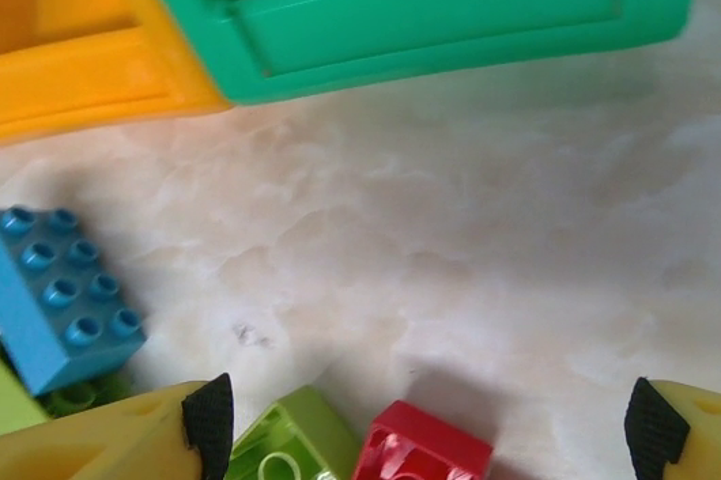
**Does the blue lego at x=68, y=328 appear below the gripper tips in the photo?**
No.

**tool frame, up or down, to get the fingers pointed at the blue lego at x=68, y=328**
Shift down.

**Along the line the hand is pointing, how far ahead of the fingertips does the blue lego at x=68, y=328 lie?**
Still 6.9cm.

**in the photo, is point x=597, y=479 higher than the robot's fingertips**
No.

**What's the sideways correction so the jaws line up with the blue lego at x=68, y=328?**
Estimate: 11.5cm left.

